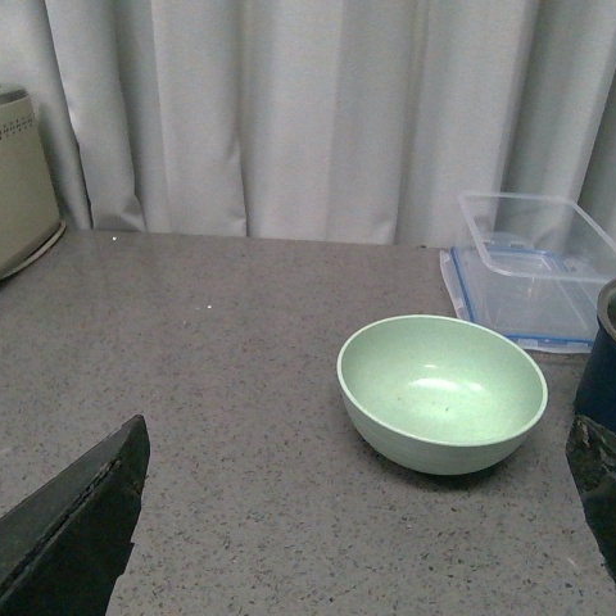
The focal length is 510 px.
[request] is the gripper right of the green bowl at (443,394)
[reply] No
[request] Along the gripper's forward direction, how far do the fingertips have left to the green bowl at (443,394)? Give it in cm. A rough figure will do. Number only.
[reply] 23
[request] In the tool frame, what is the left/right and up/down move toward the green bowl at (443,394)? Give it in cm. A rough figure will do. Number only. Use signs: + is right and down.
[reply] (10, 18)
